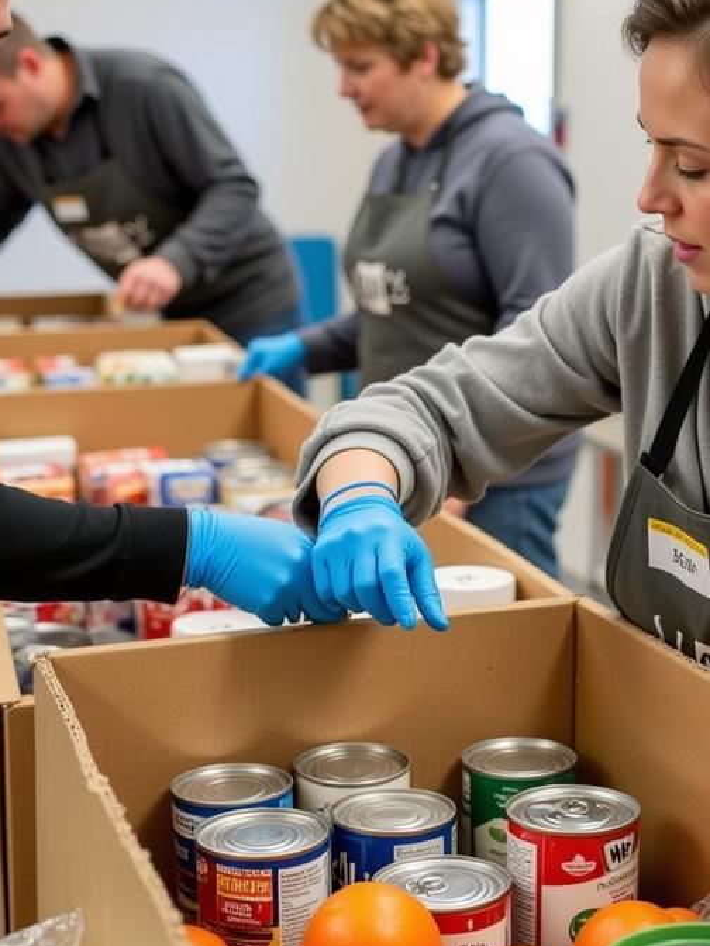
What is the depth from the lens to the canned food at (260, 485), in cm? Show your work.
Edge pixels: (218, 488), (293, 488)
Real span across the line of sight ≈ 12.8 cm
Span in the image = 293 − 218 = 75 px
Focal length ≈ 1500 px
Distance from the camera = focal length × real span ÷ span in the image = 1500 × 12.8 ÷ 75 = 256.0 cm
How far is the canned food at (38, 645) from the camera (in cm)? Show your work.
Edge pixels: (10, 643), (90, 643)
Real span across the line of sight ≈ 10.6 cm
Span in the image = 90 − 10 = 80 px
Distance from the camera = focal length × real span ÷ span in the image = 1500 × 10.6 ÷ 80 = 198.8 cm
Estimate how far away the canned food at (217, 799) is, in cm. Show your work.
Edge pixels: (290, 774), (177, 905)
Real span across the line of sight ≈ 15.6 cm
Span in the image = √((290 − 177)² + (905 − 774)²) = 173 px
Distance from the camera = focal length × real span ÷ span in the image = 1500 × 15.6 ÷ 173 = 135.3 cm
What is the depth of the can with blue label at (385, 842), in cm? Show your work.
Edge pixels: (331, 845), (457, 813)
Real span across the line of sight ≈ 11.3 cm
Span in the image = √((457 − 331)² + (845 − 813)²) = 130 px
Distance from the camera = focal length × real span ÷ span in the image = 1500 × 11.3 ÷ 130 = 130.4 cm
